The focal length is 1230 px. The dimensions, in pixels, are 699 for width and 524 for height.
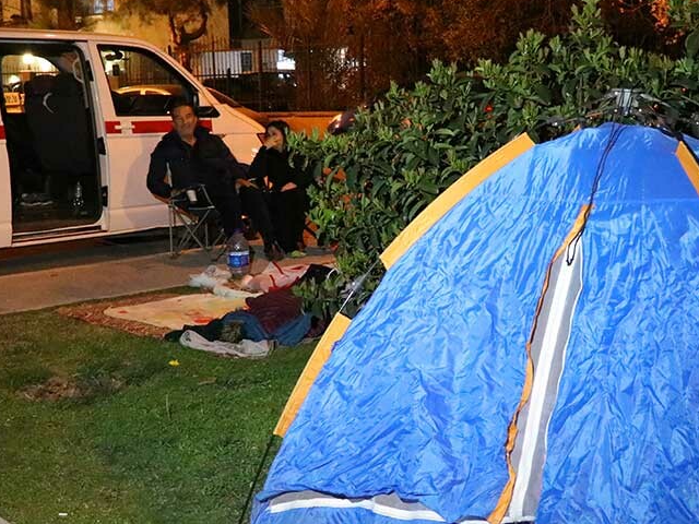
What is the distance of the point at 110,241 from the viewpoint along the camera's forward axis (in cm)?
1327

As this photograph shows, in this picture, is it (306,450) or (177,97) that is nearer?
(306,450)

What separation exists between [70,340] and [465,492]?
15.1 ft

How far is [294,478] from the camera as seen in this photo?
4888mm

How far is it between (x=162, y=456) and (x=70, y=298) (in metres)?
4.23

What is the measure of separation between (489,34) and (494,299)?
17.9m

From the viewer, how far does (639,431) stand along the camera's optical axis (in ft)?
14.6

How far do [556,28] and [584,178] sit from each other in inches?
684

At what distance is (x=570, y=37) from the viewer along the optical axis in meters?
6.27

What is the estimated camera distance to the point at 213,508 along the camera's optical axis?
5.48 meters

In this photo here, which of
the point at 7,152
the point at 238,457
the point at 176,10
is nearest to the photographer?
the point at 238,457

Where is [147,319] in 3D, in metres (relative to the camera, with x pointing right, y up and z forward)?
(-1.48, -0.42, 9.12)

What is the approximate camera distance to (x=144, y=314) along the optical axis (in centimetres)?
927

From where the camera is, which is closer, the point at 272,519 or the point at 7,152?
the point at 272,519

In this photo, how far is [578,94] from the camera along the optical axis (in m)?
6.03

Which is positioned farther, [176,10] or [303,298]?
[176,10]

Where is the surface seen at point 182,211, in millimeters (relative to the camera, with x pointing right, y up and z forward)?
(-1534, 468, 11392)

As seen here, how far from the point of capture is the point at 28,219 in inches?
435

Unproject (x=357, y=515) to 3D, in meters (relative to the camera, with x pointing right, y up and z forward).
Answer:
(0.03, -0.98, 4.79)

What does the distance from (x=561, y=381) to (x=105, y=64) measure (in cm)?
781

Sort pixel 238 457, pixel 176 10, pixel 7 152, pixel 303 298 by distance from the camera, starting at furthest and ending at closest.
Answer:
pixel 176 10 > pixel 7 152 > pixel 303 298 > pixel 238 457

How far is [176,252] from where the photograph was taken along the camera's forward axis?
39.2 feet

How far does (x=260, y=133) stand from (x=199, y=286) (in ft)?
9.04
